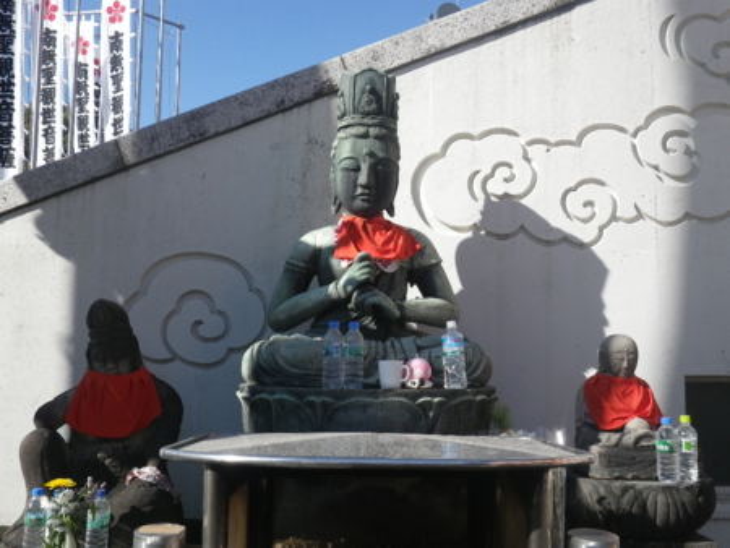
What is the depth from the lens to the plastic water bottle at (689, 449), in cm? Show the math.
Edge pixels: (686, 414), (689, 483)
Actual size parallel to the image plane ≈ 21.6 cm
Size in pixels = √((689 − 686)² + (483 − 414)²) = 69 px
Focal length ≈ 720 px
Distance from the camera = focal length × actual size / size in pixels = 720 × 21.6 / 69 = 225.4 cm
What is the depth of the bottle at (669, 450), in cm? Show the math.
Edge pixels: (665, 416), (668, 483)
Actual size parallel to the image plane ≈ 21.0 cm
Size in pixels = √((668 − 665)² + (483 − 416)²) = 67 px
Distance from the camera = focal length × actual size / size in pixels = 720 × 21.0 / 67 = 225.7 cm
